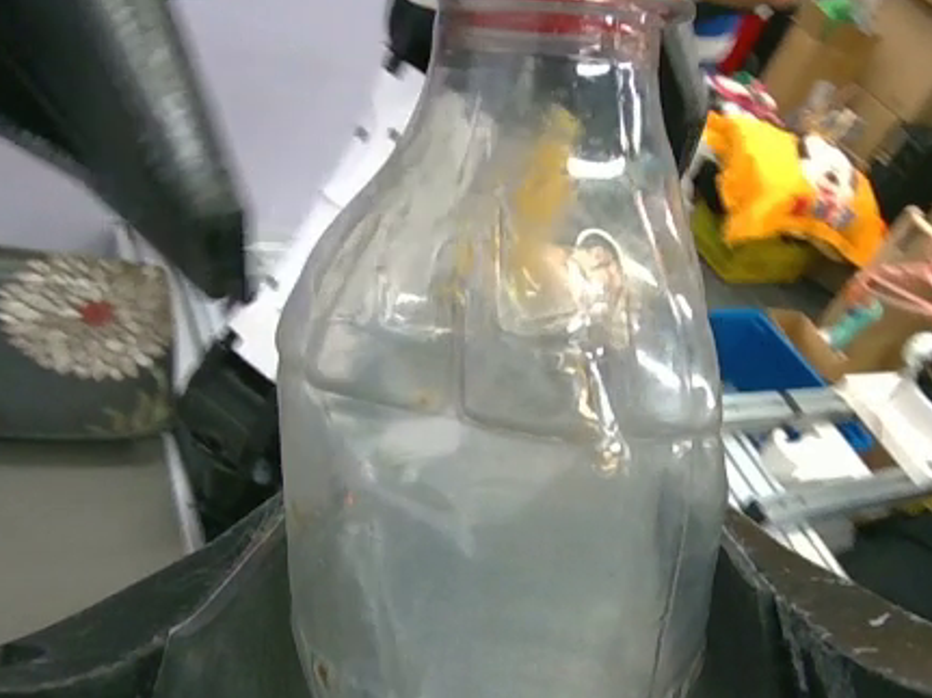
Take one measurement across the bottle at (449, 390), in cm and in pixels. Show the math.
Physical size ≈ 5.0 cm
Edges: (280, 397), (719, 379)
Size in pixels = sqrt((719 - 280)^2 + (397 - 379)^2) = 439 px
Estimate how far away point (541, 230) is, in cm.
8.8
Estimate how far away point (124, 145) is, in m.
0.086
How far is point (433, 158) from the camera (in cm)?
9.3
